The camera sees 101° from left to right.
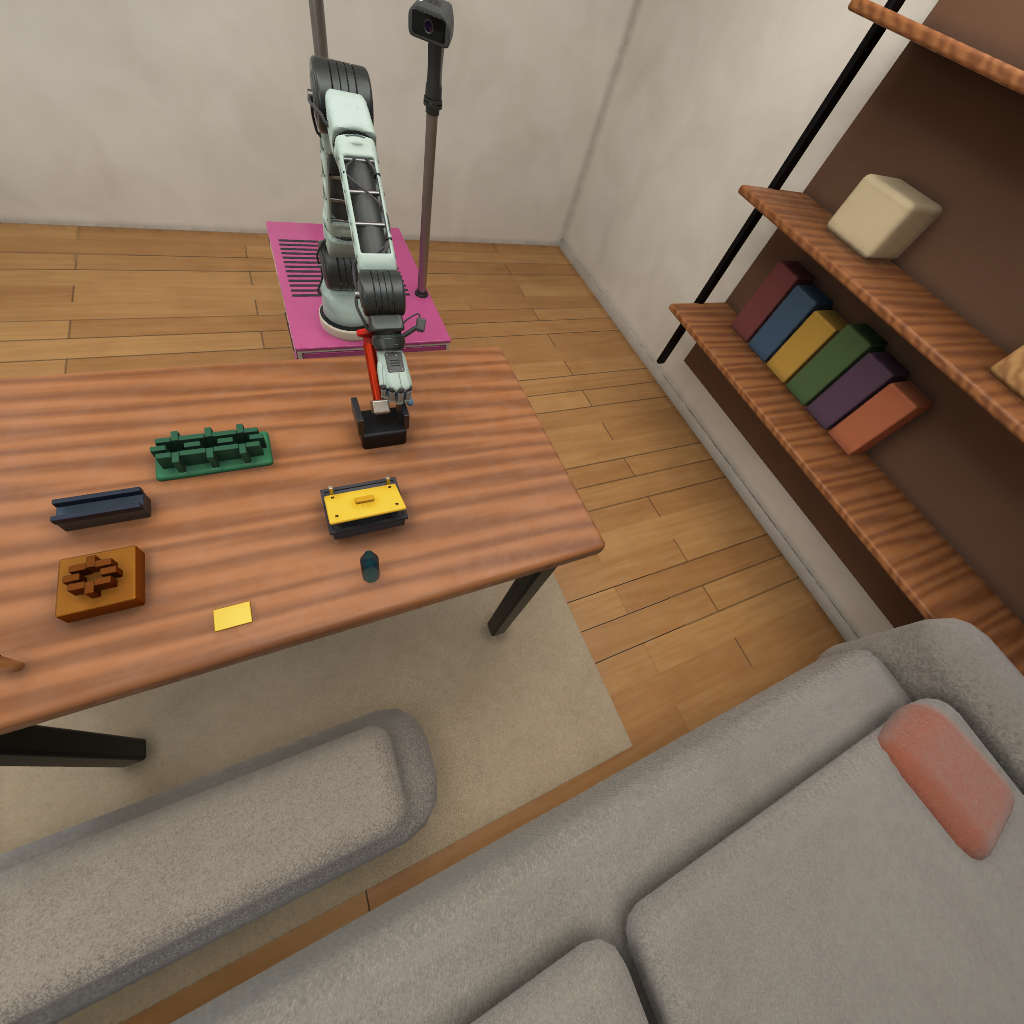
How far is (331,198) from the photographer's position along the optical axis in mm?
1023

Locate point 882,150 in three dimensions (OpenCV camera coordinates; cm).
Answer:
(134.7, -131.4, 151.9)

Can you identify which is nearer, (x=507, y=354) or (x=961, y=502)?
(x=961, y=502)

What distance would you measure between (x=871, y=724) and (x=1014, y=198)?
65.30 inches

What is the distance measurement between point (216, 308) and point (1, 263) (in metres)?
0.924

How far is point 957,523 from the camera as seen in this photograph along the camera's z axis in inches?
60.95

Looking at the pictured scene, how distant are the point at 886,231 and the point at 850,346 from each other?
0.375 meters

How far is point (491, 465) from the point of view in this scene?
1.010m

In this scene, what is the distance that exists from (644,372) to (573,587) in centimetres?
168.6

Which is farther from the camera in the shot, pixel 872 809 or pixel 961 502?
pixel 961 502

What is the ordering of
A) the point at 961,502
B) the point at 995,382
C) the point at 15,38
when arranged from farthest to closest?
the point at 15,38
the point at 961,502
the point at 995,382

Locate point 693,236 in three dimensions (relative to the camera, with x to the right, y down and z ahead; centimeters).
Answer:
(100.3, -152.3, 231.0)

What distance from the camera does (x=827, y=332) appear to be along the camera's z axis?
5.533 feet

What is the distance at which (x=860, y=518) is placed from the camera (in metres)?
1.533

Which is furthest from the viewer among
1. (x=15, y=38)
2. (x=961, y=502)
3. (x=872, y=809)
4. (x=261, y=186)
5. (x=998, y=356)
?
(x=261, y=186)

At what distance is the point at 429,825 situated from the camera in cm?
127.5

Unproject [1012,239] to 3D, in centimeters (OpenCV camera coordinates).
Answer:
(155.2, -84.5, 129.6)

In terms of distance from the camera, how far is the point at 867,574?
72.89 inches

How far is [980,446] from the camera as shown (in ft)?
4.766

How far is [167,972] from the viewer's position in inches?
39.84

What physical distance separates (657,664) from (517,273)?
275.0 centimetres

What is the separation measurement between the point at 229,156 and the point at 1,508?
2.502m

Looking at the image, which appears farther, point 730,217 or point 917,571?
point 730,217
